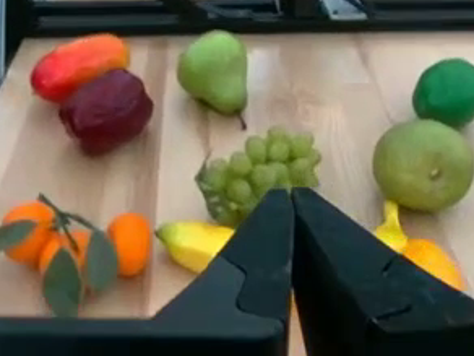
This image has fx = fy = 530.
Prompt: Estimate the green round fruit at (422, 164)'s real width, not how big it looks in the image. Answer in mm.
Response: 79 millimeters

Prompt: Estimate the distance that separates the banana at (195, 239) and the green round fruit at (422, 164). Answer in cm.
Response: 18.4 centimeters

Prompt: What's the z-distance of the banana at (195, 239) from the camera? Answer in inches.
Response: 14.9 inches

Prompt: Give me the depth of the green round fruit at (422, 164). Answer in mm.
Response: 407 millimeters

